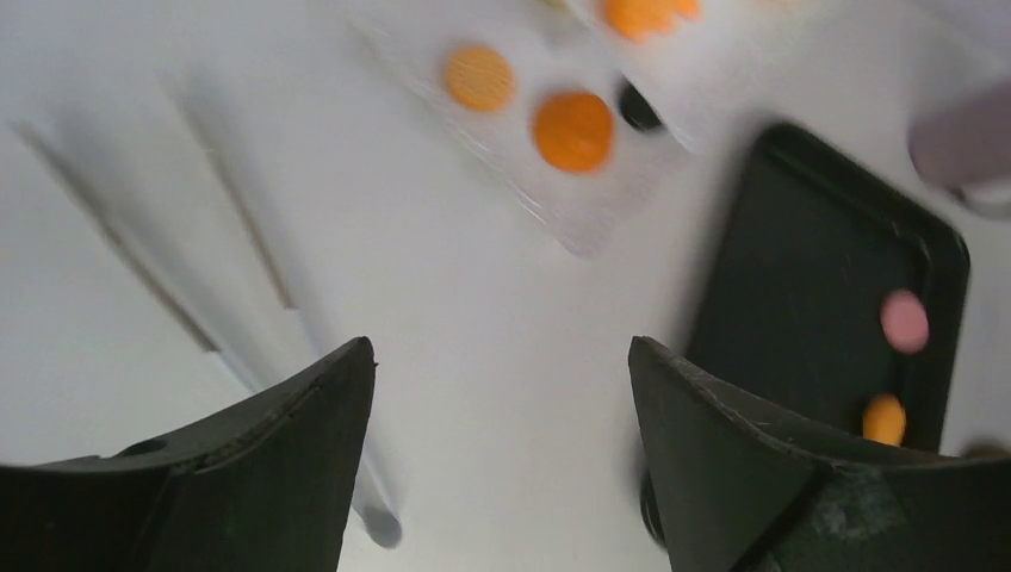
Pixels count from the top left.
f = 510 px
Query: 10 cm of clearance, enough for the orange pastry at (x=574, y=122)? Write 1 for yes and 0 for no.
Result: 1
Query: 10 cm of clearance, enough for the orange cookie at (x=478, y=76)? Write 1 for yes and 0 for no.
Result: 1
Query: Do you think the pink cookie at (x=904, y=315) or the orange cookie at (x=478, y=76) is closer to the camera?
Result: the orange cookie
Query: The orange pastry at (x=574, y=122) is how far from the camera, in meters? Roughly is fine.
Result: ~0.35 m
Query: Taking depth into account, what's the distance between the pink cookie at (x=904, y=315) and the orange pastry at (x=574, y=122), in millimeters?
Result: ~339 mm
